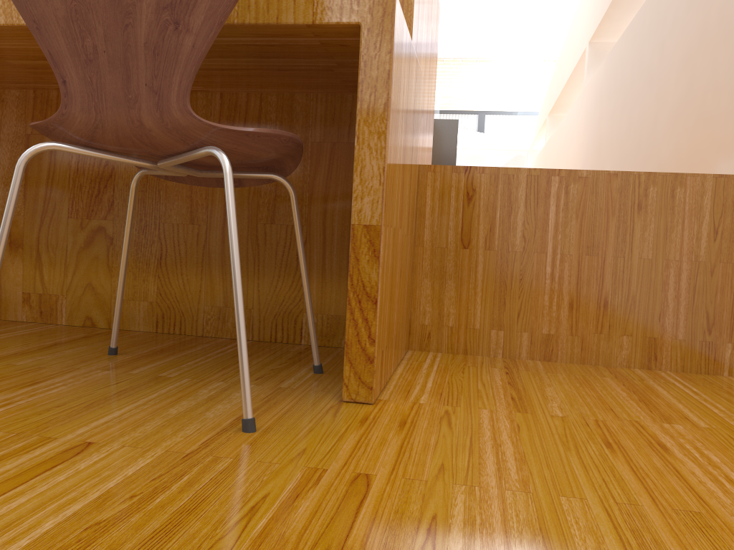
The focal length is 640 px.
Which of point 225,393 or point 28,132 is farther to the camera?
point 28,132

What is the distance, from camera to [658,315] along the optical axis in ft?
4.39

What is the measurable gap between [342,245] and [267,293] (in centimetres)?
21

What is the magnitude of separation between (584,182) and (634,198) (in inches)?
4.2

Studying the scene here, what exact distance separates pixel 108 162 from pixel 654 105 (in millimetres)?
1796

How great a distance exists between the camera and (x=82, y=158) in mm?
1499

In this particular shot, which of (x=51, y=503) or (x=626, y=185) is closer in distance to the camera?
(x=51, y=503)

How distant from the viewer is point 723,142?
156cm

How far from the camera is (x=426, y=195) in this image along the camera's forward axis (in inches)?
55.3

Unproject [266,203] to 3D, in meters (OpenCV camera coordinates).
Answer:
(-0.23, -0.16, 1.43)

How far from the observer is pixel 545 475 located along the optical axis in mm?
695

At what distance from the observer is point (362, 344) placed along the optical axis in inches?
37.2

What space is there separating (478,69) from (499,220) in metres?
7.59

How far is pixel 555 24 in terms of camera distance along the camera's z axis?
22.6 ft

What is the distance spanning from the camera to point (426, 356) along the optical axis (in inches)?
53.6

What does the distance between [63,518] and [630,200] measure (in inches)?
47.0

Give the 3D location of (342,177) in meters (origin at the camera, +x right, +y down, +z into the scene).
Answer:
(-0.05, -0.21, 1.39)

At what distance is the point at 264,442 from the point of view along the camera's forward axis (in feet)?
2.47

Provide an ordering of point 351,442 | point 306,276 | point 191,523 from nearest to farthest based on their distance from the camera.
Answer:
1. point 191,523
2. point 351,442
3. point 306,276

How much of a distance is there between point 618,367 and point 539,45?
7808 mm

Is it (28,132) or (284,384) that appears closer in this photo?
(284,384)

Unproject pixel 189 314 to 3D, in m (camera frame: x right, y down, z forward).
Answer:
(-0.41, 0.09, 1.47)

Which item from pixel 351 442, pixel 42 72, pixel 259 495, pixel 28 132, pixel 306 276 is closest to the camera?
pixel 259 495
